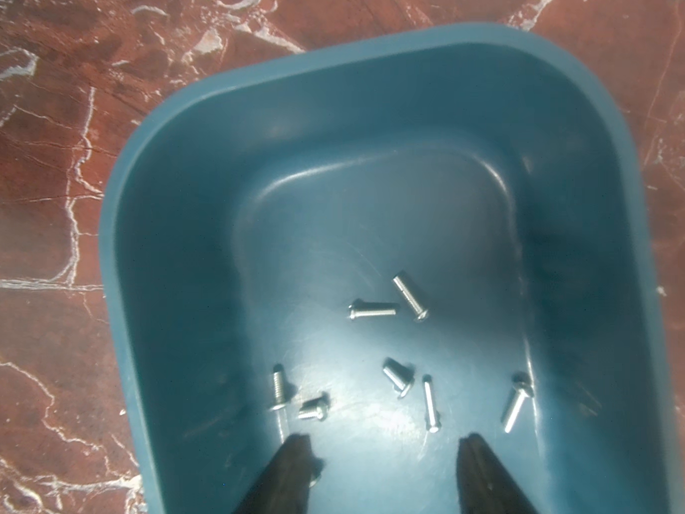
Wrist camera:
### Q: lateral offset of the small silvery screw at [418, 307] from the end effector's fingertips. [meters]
0.016 m right

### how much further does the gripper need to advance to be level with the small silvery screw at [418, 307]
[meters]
0.075 m

